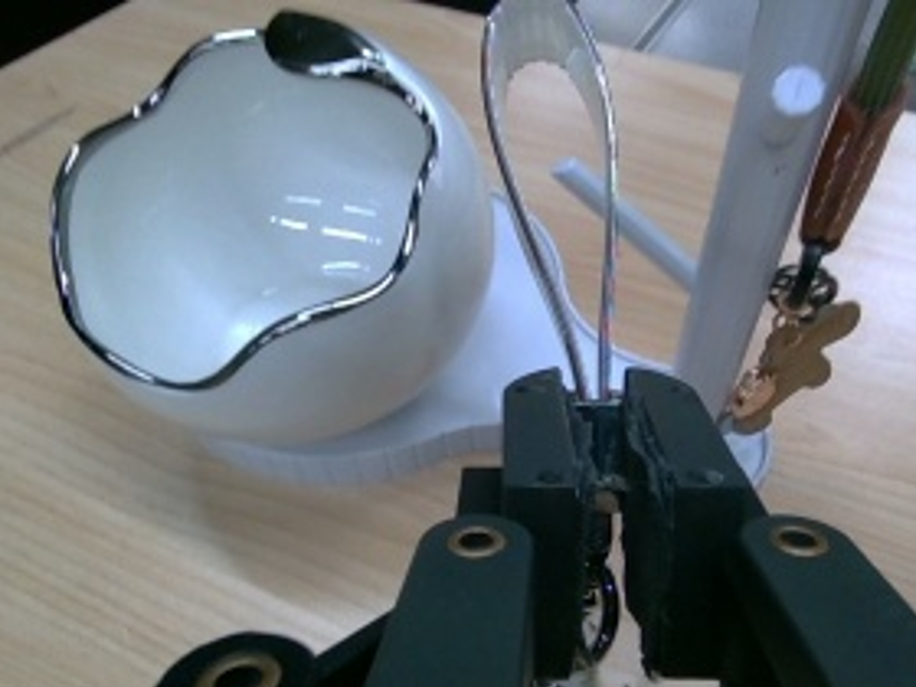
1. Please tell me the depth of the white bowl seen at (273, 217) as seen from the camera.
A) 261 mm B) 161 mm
A
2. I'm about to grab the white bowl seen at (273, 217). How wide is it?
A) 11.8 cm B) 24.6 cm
A
